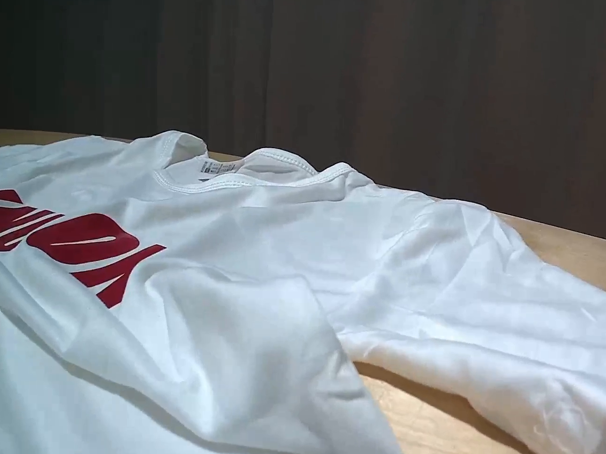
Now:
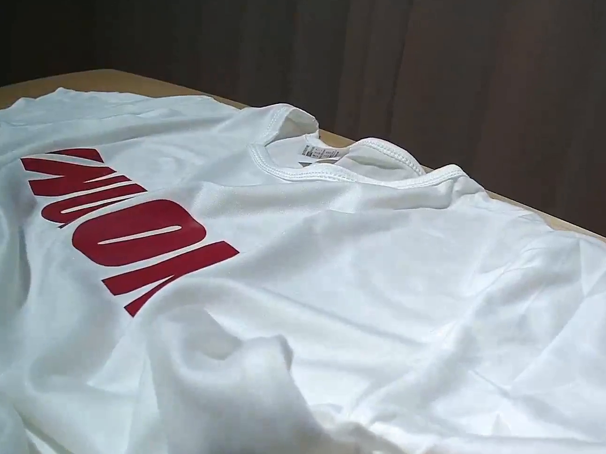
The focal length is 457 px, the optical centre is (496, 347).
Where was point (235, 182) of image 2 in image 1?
[151, 198]
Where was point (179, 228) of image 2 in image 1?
[115, 238]
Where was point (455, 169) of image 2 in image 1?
[344, 167]
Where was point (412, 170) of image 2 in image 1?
[305, 171]
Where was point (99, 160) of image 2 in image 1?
[19, 201]
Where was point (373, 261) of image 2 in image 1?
[291, 243]
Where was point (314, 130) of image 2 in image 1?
[203, 152]
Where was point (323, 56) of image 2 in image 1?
[188, 86]
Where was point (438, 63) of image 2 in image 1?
[304, 79]
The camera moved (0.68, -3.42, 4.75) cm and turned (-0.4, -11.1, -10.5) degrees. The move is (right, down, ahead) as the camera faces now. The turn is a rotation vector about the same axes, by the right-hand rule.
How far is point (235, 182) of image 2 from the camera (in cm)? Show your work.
Same point in image 1: (151, 198)
Lens distortion: too large to triangulate
Estimated depth ~ 26.3 cm
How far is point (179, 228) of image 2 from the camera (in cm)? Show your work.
Same point in image 1: (115, 238)
Lens distortion: too large to triangulate
Estimated depth ~ 20.2 cm
